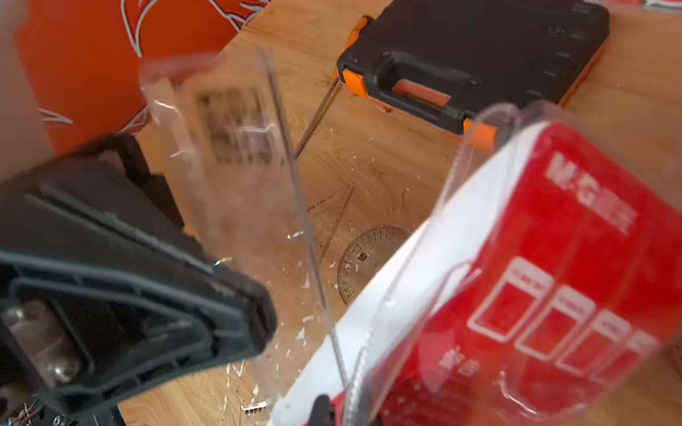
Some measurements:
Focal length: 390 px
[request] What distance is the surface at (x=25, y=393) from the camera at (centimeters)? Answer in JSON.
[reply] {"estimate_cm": 13.2}
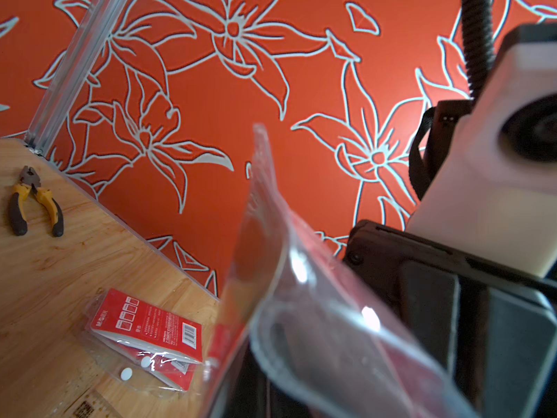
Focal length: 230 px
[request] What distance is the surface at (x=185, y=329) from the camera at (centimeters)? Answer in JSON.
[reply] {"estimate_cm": 37.8}
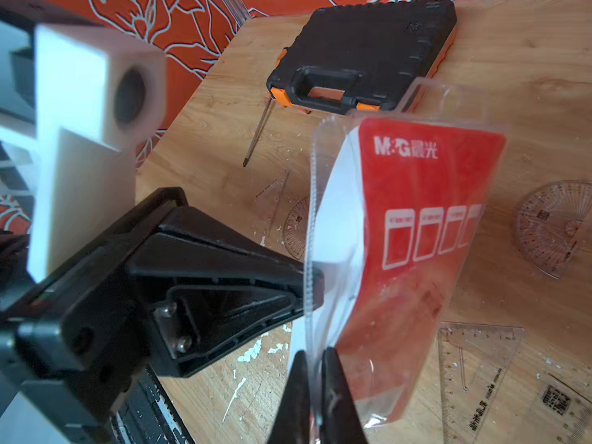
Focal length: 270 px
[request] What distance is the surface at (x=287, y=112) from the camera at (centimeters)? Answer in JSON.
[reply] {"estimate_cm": 51.6}
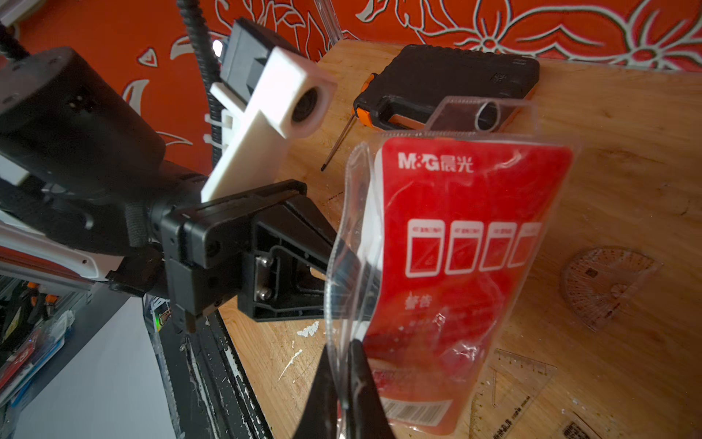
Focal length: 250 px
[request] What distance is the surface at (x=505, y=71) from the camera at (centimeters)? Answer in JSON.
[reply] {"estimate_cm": 38.8}
